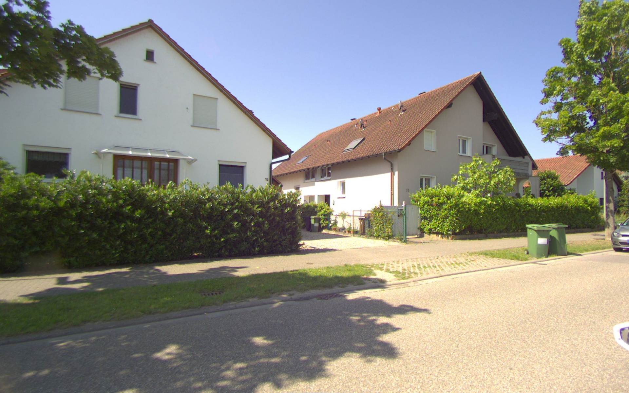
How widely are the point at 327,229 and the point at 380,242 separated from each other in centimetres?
592

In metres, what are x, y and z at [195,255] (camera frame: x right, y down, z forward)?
(-3.58, 1.61, 9.52)

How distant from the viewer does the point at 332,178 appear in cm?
2392

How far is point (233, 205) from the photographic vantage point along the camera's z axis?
10004 millimetres

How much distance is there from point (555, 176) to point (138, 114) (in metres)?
30.7

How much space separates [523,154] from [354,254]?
810 inches

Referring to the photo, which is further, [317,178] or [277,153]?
[317,178]

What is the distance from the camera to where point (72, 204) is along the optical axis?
7.87 m

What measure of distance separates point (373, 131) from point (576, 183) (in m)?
24.9

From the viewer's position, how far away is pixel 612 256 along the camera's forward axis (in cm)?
1007

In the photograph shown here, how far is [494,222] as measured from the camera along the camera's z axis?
1730cm

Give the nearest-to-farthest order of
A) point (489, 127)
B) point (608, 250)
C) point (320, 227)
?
1. point (608, 250)
2. point (320, 227)
3. point (489, 127)

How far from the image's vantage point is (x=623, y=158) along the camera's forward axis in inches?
587

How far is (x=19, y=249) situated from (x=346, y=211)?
1415 cm

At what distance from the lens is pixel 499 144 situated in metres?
24.6

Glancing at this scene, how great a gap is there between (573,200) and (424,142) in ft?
38.5

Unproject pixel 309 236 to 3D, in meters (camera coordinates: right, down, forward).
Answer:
(-0.38, 1.71, 15.33)

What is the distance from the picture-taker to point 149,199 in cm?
867

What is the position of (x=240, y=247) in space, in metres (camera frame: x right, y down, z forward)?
(-2.35, 1.45, 9.96)

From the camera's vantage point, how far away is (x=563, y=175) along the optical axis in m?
28.9

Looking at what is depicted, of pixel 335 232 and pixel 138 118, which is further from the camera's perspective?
pixel 335 232

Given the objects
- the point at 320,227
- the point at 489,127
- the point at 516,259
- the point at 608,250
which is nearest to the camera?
the point at 516,259

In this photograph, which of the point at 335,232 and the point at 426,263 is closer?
the point at 426,263
